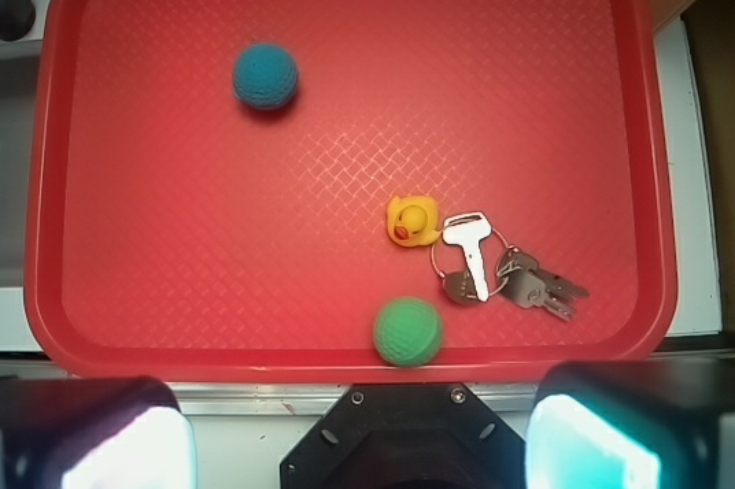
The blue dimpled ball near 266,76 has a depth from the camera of 27.5 cm.
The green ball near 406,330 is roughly 4.0 cm across.
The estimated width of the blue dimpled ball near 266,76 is 4.0 cm.
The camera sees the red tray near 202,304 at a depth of 29.4 cm.
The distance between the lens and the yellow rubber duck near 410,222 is 26.8 cm.
